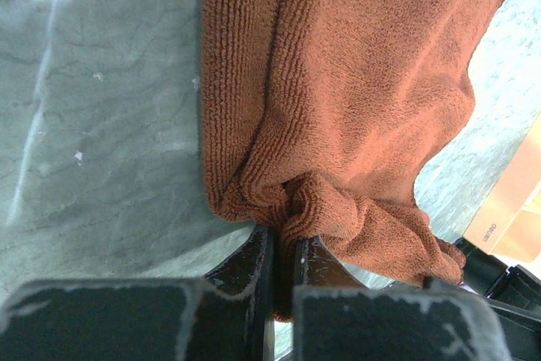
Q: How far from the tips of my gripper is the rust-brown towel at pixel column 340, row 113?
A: 5.3 centimeters
